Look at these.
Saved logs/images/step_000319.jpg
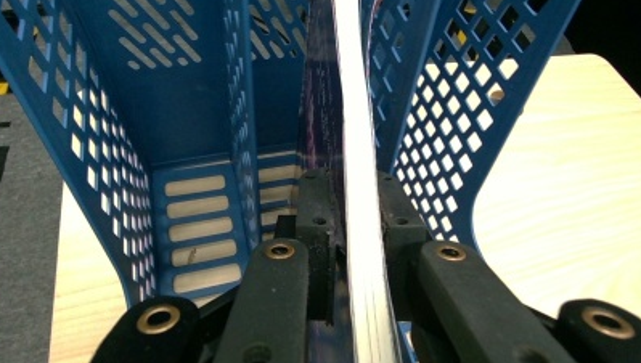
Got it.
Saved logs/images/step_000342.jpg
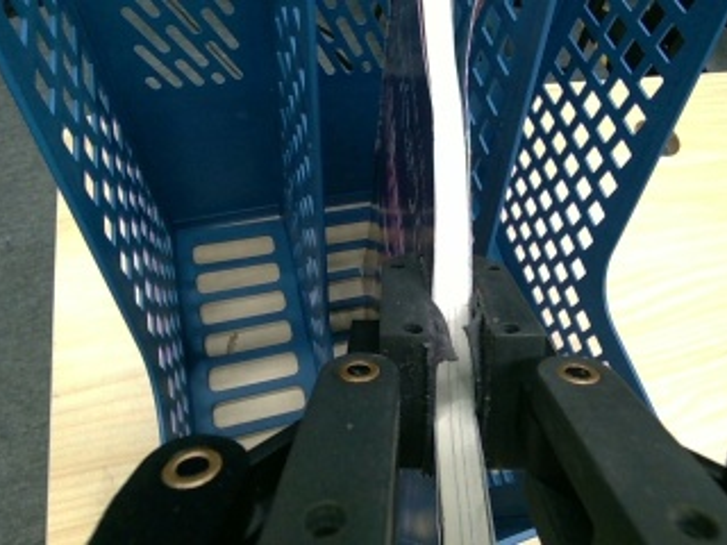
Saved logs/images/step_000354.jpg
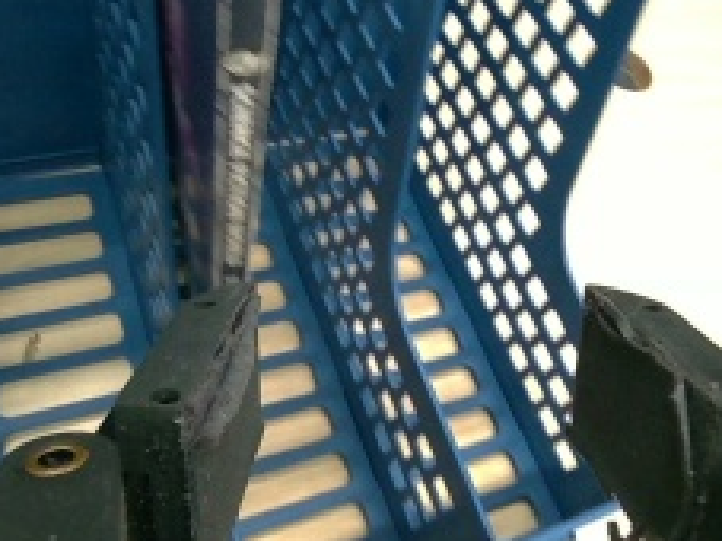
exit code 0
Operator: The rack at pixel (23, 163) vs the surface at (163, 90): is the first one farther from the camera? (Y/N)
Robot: Y
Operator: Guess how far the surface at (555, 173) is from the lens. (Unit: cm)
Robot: 29.6 centimeters, roughly.
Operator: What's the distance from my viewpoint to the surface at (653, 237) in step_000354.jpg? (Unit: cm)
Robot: Estimated at 45.1 centimeters.
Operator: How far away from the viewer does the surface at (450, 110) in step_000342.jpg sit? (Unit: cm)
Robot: Roughly 9.5 centimeters from the viewpoint.
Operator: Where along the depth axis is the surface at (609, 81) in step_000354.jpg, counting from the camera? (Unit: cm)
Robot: I'd estimate 25.9 centimeters.
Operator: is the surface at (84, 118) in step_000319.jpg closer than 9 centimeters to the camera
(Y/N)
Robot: N
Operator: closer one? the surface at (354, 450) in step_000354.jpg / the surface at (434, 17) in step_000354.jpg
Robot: The surface at (434, 17) in step_000354.jpg, it seems.
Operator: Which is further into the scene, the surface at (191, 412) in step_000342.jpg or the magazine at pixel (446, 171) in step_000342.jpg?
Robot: The surface at (191, 412) in step_000342.jpg is the more distant one.
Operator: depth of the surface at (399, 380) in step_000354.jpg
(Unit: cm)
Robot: Somewhere near 28.4 centimeters.
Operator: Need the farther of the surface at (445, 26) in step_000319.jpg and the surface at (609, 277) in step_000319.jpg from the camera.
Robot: Farther: the surface at (609, 277) in step_000319.jpg
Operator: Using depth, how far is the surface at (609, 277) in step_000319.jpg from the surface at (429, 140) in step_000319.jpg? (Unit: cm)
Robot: Around 27.3 centimeters, point to point.
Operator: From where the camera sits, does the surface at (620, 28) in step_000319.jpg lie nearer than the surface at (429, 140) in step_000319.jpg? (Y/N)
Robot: N
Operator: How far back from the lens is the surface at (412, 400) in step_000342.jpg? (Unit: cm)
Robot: It's 8.1 centimeters away.
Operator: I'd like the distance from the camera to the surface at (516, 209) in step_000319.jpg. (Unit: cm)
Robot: Roughly 40.6 centimeters.
